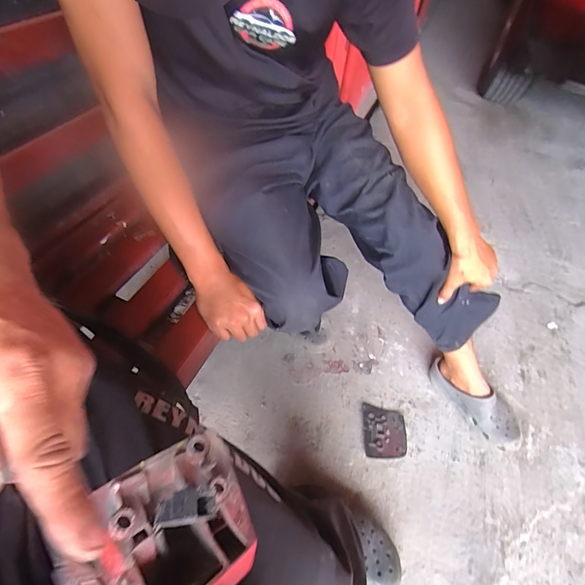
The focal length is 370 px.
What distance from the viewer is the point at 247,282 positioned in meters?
0.581

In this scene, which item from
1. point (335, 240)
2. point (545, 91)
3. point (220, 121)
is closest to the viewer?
point (220, 121)

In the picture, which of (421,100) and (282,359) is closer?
(421,100)

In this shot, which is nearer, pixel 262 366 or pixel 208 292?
pixel 208 292

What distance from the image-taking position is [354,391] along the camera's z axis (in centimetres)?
97.6

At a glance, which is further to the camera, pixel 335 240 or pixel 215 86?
pixel 335 240

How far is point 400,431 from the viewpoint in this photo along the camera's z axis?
914 mm

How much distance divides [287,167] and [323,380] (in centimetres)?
56.9

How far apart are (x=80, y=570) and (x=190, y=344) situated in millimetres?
435

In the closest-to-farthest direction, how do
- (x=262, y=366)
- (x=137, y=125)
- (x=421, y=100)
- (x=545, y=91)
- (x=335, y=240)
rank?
(x=137, y=125)
(x=421, y=100)
(x=262, y=366)
(x=335, y=240)
(x=545, y=91)

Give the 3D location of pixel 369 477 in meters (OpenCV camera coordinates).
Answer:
(0.176, 0.424, 0.850)

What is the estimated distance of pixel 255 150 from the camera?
0.636 meters

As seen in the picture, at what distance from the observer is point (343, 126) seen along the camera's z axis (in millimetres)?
710

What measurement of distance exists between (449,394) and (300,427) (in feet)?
1.286

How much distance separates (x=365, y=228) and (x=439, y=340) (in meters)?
0.353

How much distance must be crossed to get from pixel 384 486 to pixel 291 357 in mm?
378

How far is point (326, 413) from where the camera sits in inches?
36.78

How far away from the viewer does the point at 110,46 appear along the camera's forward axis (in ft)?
1.385

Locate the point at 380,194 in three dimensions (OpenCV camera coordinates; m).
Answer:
(0.159, -0.178, 0.677)

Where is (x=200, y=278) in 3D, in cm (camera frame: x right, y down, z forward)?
(-13.8, -2.2, 56.0)

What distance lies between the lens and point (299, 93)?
2.152 feet

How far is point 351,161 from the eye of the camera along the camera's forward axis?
68.9 cm

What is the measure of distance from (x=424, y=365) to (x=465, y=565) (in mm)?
449
